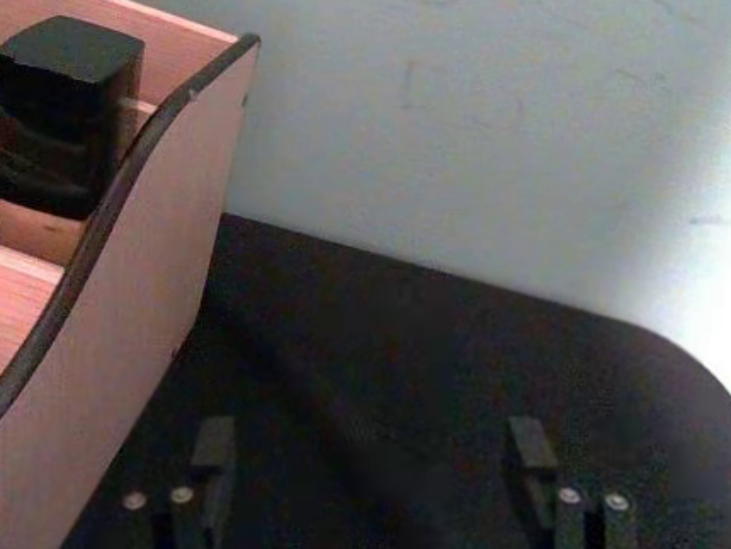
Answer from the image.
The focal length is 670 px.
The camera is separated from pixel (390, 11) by 12.9 in.
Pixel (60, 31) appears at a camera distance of 6.5 in.
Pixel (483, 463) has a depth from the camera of 11.8 in.
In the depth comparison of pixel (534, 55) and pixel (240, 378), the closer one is pixel (240, 378).
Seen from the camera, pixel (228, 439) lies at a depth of 6.0 in.
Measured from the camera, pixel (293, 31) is 13.1 in away.
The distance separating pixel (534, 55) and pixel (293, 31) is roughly 4.9 in.
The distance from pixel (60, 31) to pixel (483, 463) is 9.3 in.
